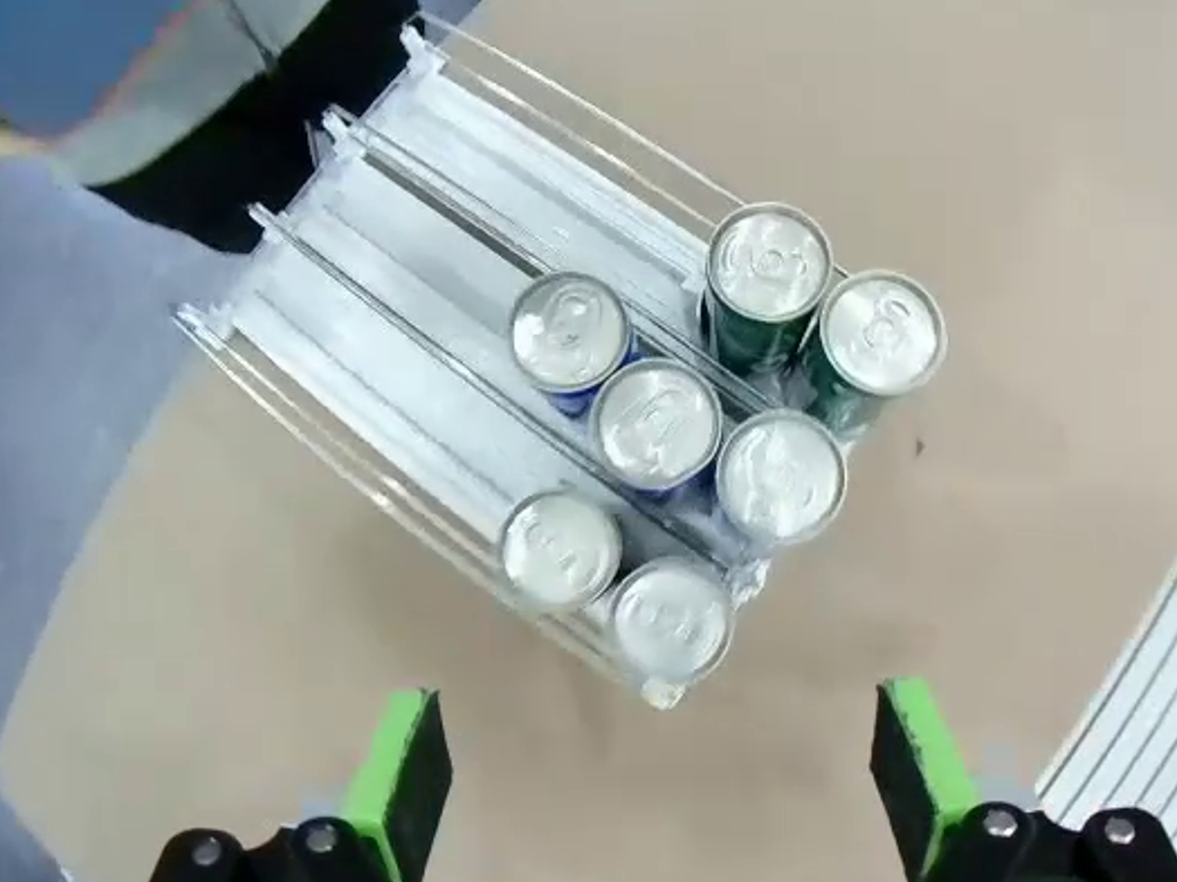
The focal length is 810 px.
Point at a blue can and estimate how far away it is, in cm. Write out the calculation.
Location: (654, 425)
Edge pixels: (643, 493), (670, 359)
Apparent size = √((670 - 643)² + (493 - 359)²) = 137 px
True size ≈ 5.4 cm
Distance from the camera = focal length · true size / apparent size = 810 · 5.4 / 137 = 31.9 cm
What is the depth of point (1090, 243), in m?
0.464
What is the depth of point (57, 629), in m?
0.461
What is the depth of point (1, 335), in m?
1.441
